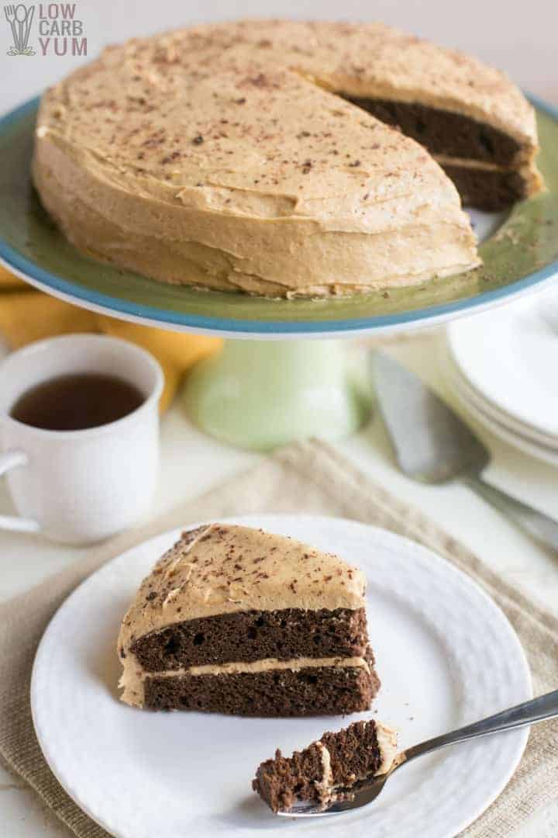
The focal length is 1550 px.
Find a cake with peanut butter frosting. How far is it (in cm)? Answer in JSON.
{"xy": [284, 158], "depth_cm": 72.9}
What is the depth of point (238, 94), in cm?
79.5
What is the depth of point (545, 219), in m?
0.782
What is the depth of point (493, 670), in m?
0.643
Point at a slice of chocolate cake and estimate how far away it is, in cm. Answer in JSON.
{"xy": [249, 629], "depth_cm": 64.5}
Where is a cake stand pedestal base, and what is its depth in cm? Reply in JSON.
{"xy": [277, 392], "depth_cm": 82.9}
